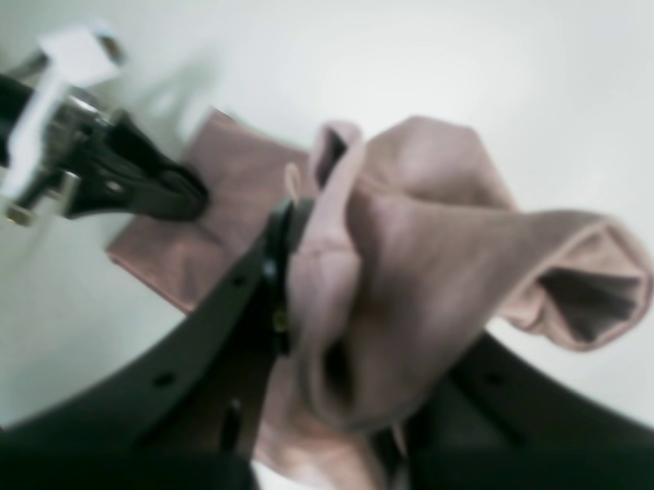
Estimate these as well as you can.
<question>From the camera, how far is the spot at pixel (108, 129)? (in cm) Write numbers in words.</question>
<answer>twenty-four centimetres</answer>
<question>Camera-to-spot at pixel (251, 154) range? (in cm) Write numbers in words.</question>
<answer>thirty-four centimetres</answer>
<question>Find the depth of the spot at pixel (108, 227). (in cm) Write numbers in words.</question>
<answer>thirty-four centimetres</answer>
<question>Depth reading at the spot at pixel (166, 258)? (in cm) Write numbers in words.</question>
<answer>thirty-two centimetres</answer>
